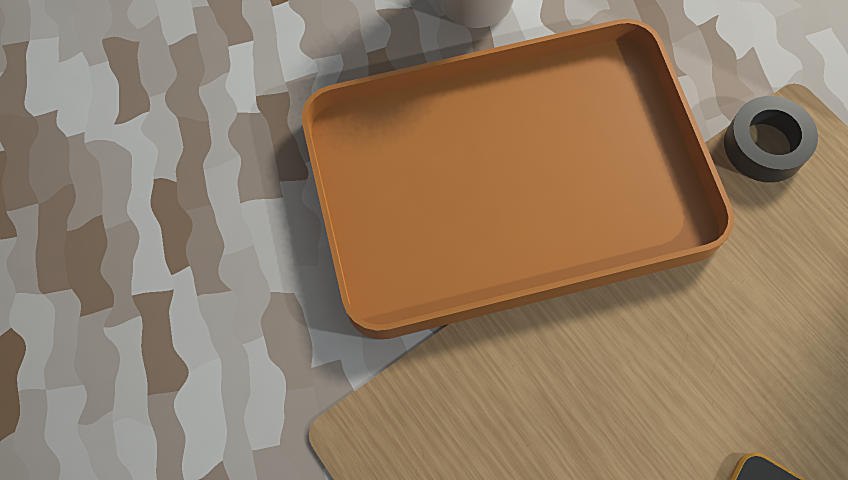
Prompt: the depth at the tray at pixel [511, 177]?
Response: 526 mm

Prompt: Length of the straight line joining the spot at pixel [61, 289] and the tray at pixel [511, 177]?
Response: 287 mm

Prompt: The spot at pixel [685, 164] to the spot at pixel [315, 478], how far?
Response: 296 mm

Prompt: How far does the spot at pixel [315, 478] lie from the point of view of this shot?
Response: 468 mm

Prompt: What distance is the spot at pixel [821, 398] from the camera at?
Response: 476 mm

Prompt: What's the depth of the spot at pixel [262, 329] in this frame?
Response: 499 mm

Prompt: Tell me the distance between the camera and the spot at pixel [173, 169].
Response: 539 mm

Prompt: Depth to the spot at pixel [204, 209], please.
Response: 528 mm

